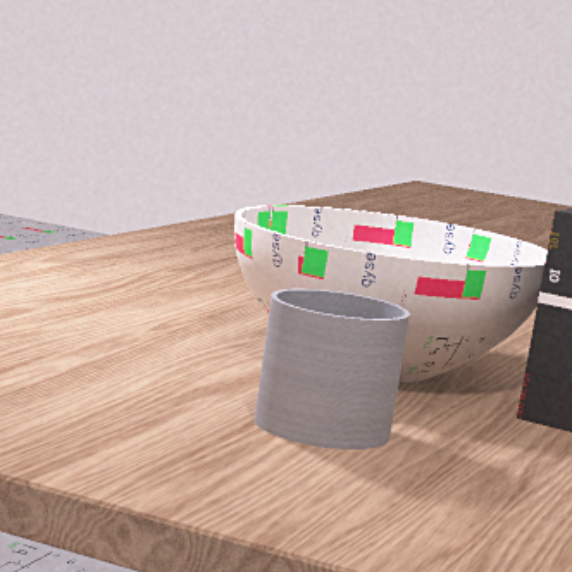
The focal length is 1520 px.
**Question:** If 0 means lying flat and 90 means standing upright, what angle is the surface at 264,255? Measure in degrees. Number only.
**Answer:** 78

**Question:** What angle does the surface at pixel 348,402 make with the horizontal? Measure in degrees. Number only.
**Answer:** 90

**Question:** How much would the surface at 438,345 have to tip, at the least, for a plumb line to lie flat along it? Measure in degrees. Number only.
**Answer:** 42

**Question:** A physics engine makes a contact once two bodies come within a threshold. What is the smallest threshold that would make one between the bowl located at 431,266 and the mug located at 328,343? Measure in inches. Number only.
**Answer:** 0.7

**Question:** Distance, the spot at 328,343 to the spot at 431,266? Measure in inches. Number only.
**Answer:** 5.5

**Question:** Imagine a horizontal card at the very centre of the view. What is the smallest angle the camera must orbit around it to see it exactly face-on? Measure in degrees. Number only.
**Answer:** 80

